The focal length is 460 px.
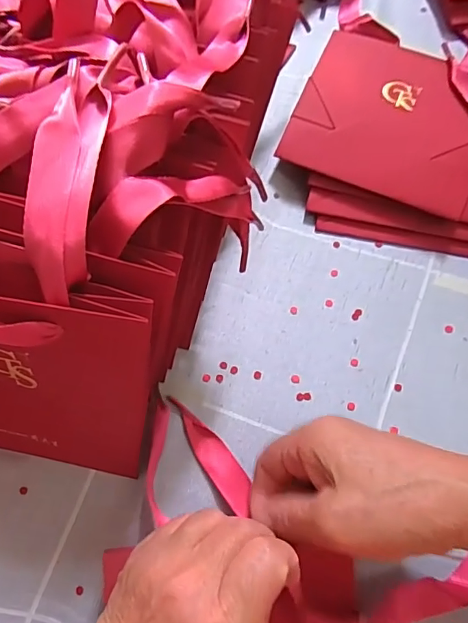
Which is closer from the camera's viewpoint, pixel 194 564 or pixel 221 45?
pixel 194 564

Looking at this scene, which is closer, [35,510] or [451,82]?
[35,510]

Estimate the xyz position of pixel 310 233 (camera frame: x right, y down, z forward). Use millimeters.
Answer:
(53, -55, 381)

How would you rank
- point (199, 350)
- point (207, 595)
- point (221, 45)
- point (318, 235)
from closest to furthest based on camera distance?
point (207, 595), point (221, 45), point (199, 350), point (318, 235)

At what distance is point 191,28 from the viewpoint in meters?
0.28

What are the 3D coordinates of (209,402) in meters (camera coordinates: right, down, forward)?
(-0.018, 0.062, 0.301)

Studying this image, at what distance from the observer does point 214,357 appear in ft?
1.04

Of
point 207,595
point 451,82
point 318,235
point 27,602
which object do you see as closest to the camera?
point 207,595

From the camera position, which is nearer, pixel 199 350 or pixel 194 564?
pixel 194 564

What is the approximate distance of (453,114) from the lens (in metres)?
0.41

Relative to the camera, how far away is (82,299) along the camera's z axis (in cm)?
18.2

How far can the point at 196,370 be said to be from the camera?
311mm

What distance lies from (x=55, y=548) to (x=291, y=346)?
0.668 feet

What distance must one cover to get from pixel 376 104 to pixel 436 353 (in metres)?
0.20

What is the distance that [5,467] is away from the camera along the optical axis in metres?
0.26

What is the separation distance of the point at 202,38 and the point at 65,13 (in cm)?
7.7

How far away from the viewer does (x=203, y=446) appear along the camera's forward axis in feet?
0.92

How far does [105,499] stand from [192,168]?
192mm

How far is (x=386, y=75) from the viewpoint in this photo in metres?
0.43

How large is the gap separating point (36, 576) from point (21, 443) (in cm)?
7.9

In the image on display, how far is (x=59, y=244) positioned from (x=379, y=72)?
0.34 meters

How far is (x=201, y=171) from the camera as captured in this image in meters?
0.23

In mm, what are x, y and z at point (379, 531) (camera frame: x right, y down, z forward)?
(62, 96, 197)
